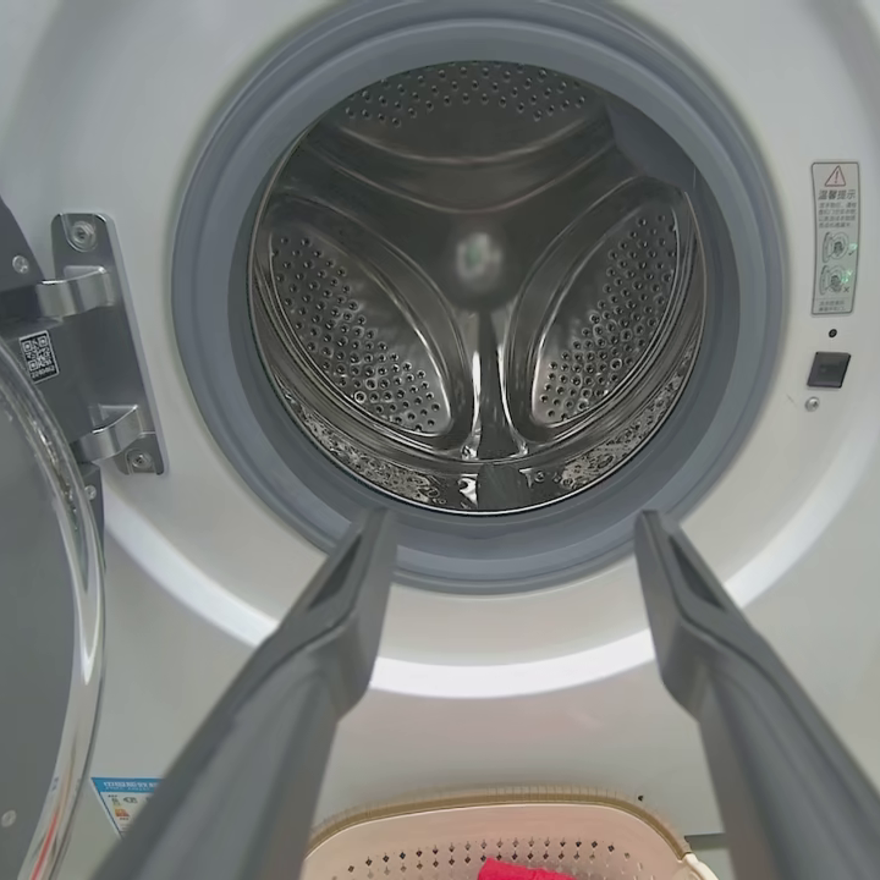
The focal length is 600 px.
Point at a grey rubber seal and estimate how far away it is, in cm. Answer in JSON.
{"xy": [517, 551], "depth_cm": 35.0}
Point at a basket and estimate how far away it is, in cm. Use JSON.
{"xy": [577, 832], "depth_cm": 38.8}
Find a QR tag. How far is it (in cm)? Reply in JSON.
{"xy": [44, 362], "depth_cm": 22.4}
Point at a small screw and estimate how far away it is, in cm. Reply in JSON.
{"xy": [82, 234], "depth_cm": 24.7}
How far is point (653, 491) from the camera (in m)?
0.337
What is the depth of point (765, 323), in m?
0.291
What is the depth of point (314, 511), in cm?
32.2
